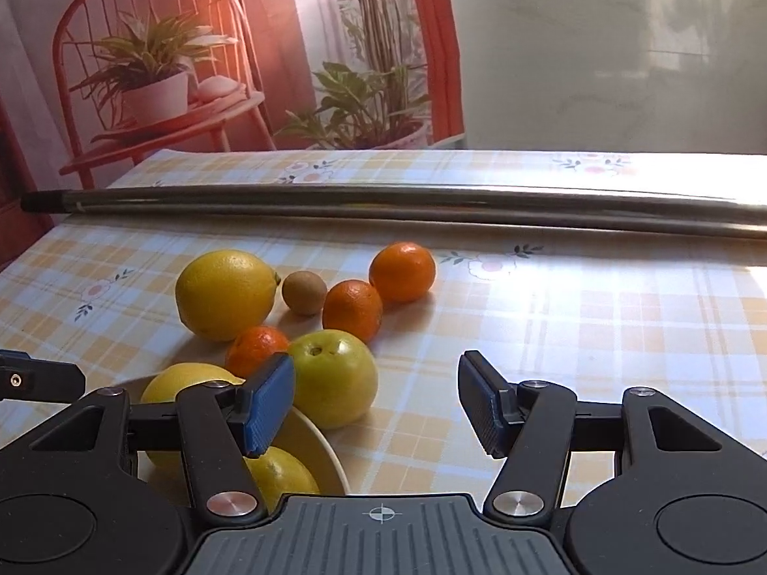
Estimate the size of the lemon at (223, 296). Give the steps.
Physical span ≈ 5.5 cm
Opposite edges: (209, 339), (239, 250)
Apparent span = √((239 - 209)² + (339 - 250)²) = 94 px
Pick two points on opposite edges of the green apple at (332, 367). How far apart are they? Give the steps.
Physical span ≈ 4.5 cm
Opposite edges: (329, 330), (339, 426)
Apparent span = √((339 - 329)² + (426 - 330)²) = 97 px
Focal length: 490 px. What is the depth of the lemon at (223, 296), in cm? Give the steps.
Distance = focal length · physical span / apparent span = 490 · 5.5 / 94 = 28.7 cm
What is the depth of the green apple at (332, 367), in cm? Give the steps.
Distance = focal length · physical span / apparent span = 490 · 4.5 / 97 = 22.7 cm
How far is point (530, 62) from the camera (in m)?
1.259
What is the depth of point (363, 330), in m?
0.257
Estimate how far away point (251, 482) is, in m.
0.063
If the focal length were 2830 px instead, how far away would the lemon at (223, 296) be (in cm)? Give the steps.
Distance = focal length · physical span / apparent span = 2830 · 5.5 / 94 = 165.6 cm
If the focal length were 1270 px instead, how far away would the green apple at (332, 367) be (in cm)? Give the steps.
Distance = focal length · physical span / apparent span = 1270 · 4.5 / 97 = 58.9 cm
